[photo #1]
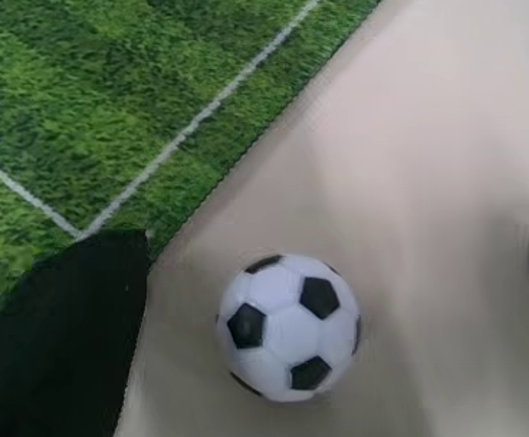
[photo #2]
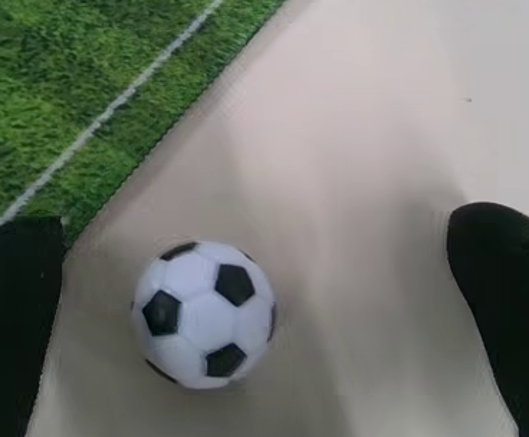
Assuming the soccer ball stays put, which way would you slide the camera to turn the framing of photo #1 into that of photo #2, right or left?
right
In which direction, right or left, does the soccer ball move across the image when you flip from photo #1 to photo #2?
left
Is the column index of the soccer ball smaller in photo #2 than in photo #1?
yes
